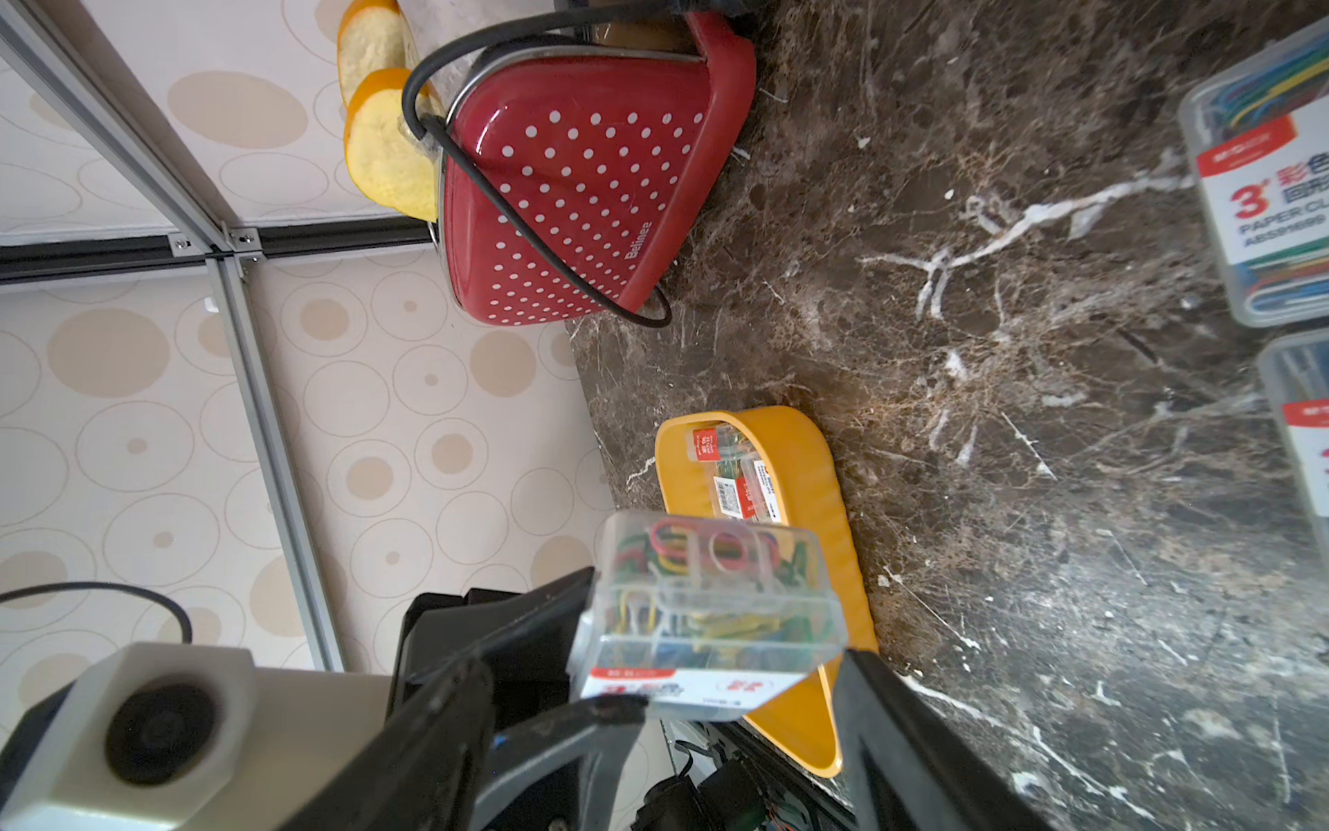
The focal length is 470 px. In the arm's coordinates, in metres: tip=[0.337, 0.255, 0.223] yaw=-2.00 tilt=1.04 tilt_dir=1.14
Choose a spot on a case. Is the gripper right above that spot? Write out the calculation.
Case: at (704, 611)
Spot straight below the gripper: (681, 669)
Gap right in the picture ≈ 0.001 m
Gap up in the picture ≈ 0.015 m
Picture right, in the arm's axes = (cos(yaw), sin(yaw)) = (cos(-2.00), sin(-2.00)) = (-0.416, -0.909)
Picture up, in the arm's axes = (-sin(yaw), cos(yaw)) = (0.909, -0.416)
Move = gap right · picture right + gap up · picture up = 0.001 · (-0.416, -0.909) + 0.015 · (0.909, -0.416) = (0.013, -0.007) m
Target = tip + move = (0.337, 0.255) + (0.013, -0.007) = (0.350, 0.248) m
Length of the move = √(0.013² + (-0.007)²) = 0.015 m
Lined up (within 0.02 m)? 0.015 < 0.02, so yes
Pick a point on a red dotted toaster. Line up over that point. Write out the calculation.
Red dotted toaster: at (589, 193)
Spot straight below the gripper: (681, 669)
Gap right in the picture ≈ -0.264 m
Gap up in the picture ≈ 0.072 m
Picture right, in the arm's axes = (cos(yaw), sin(yaw)) = (cos(-2.00), sin(-2.00)) = (-0.416, -0.909)
Picture up, in the arm's axes = (-sin(yaw), cos(yaw)) = (0.909, -0.416)
Move = gap right · picture right + gap up · picture up = -0.264 · (-0.416, -0.909) + 0.072 · (0.909, -0.416) = (0.175, 0.210) m
Target = tip + move = (0.337, 0.255) + (0.175, 0.210) = (0.512, 0.465) m
Length of the move = √(0.175² + 0.210²) = 0.273 m
Lined up before moving (within 0.02 m)? 0.273 ≥ 0.02, so no
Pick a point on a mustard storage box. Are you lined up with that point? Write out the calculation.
Mustard storage box: at (812, 461)
Spot straight below the gripper: (681, 669)
Gap right in the picture ≈ -0.122 m, after correcting for the viewing angle (in raw pixels, the point is right of the landing spot)
Gap up in the picture ≈ -0.075 m, after correcting for the viewing angle (in raw pixels, the point is above the landing spot)
Picture right, in the arm's axes = (cos(yaw), sin(yaw)) = (cos(-2.00), sin(-2.00)) = (-0.416, -0.909)
Picture up, in the arm's axes = (-sin(yaw), cos(yaw)) = (0.909, -0.416)
Move = gap right · picture right + gap up · picture up = -0.122 · (-0.416, -0.909) + (-0.075) · (0.909, -0.416) = (-0.017, 0.142) m
Target = tip + move = (0.337, 0.255) + (-0.017, 0.142) = (0.320, 0.397) m
Length of the move = √((-0.017)² + 0.142²) = 0.143 m
Lined up (within 0.02 m)? 0.143 ≥ 0.02, so no
